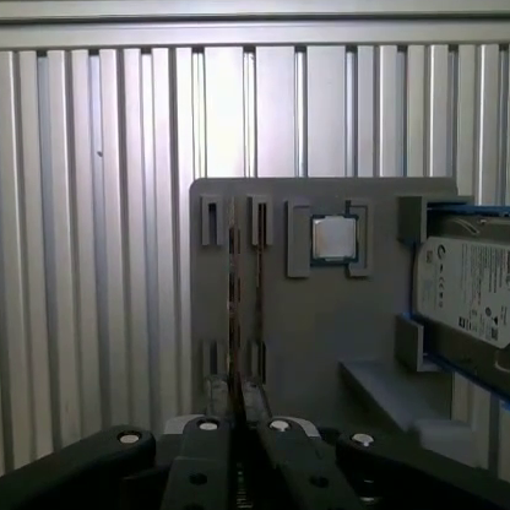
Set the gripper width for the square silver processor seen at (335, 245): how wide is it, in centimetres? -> ~3.2 centimetres
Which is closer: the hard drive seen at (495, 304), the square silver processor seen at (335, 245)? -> The hard drive
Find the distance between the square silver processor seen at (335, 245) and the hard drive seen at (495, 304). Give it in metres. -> ~0.114 metres
